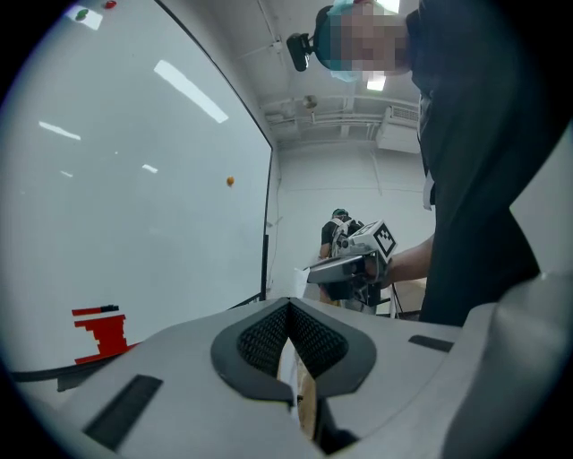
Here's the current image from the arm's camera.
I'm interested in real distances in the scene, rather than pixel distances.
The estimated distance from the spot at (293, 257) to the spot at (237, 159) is 5.9 feet.
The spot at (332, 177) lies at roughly 7.0 feet from the camera.
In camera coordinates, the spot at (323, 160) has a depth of 7.2 feet.
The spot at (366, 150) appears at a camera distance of 6.7 feet.
